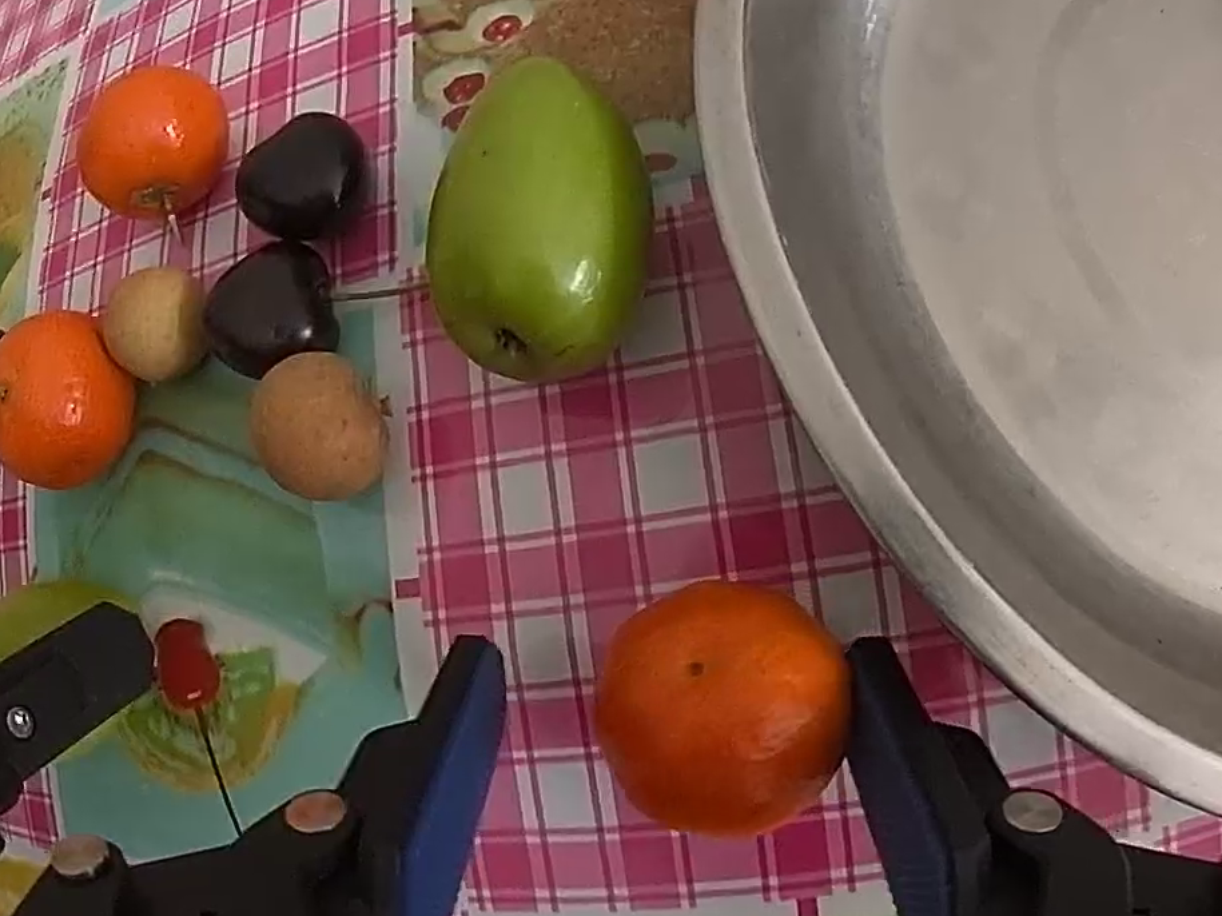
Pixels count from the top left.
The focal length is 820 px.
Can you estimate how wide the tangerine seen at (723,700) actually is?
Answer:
3.4 cm
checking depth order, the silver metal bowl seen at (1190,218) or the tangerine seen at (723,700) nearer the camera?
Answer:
the tangerine
